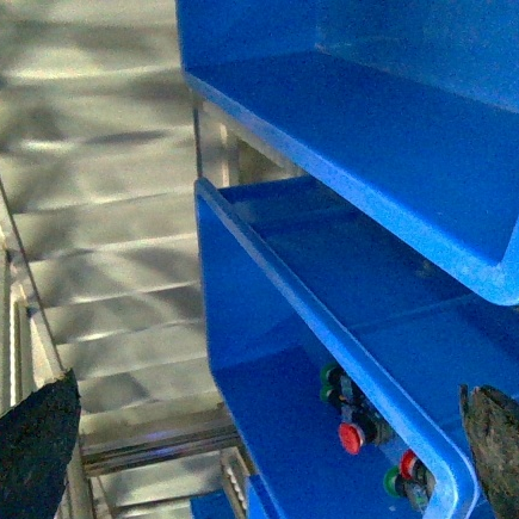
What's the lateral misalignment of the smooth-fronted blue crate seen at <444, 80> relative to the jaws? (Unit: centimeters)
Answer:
Right by 17.6 centimeters.
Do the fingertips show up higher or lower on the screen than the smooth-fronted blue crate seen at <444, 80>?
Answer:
Lower.
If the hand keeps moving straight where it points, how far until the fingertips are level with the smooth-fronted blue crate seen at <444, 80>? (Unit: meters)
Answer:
0.371 meters.
